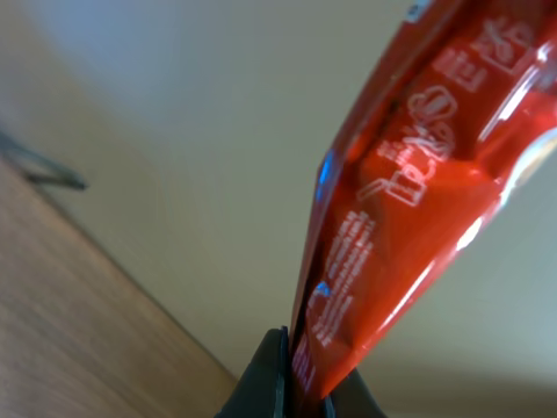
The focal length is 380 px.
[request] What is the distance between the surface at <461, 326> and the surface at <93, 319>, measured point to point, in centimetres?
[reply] 42.1
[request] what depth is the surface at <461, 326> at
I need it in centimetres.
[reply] 42.3
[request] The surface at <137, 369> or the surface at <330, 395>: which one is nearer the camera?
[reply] surface at <330, 395>
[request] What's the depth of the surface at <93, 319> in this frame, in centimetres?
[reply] 43.6
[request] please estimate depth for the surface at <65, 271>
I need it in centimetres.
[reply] 40.9
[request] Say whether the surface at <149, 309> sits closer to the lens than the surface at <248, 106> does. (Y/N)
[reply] N.
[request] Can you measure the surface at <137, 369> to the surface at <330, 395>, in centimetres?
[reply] 50.1
